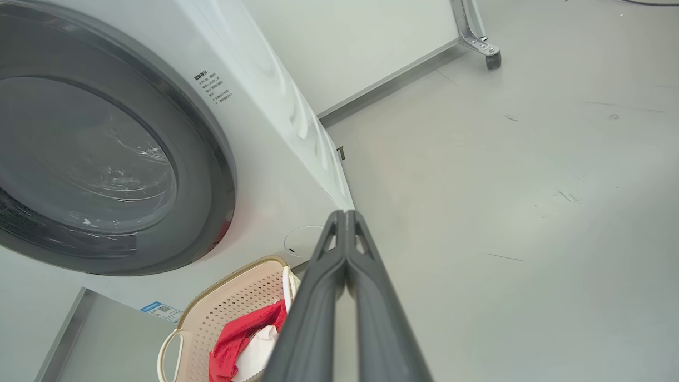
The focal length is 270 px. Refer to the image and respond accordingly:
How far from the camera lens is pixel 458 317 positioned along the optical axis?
1.456 ft

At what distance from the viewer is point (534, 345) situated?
370mm

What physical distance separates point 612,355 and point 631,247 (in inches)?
6.52

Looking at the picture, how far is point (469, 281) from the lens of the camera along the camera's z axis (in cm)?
47.4

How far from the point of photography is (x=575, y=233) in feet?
1.453

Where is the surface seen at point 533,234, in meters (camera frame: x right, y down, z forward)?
(0.338, 0.077, 0.475)

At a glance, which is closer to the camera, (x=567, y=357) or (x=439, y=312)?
(x=567, y=357)

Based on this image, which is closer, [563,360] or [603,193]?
[563,360]

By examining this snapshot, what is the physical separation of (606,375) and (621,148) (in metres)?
0.403

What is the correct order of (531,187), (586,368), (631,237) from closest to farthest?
(586,368) < (631,237) < (531,187)

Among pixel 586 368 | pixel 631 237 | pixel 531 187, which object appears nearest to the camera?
pixel 586 368

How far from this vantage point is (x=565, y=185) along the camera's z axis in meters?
0.501

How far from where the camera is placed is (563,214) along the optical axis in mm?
472

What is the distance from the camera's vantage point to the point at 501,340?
1.293 ft

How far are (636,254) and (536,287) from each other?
143 millimetres

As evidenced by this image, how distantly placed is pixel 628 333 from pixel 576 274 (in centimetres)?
9.3

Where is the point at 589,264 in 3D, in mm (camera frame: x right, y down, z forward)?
(375, 111, 403)

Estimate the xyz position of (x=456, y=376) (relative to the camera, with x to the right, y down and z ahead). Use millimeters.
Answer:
(170, 271, 391)

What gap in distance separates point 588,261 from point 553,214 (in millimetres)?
97

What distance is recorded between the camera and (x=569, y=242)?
1.439ft

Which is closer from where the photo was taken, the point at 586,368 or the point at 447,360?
the point at 586,368

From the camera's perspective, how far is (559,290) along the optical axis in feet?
1.316

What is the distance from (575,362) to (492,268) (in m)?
0.164
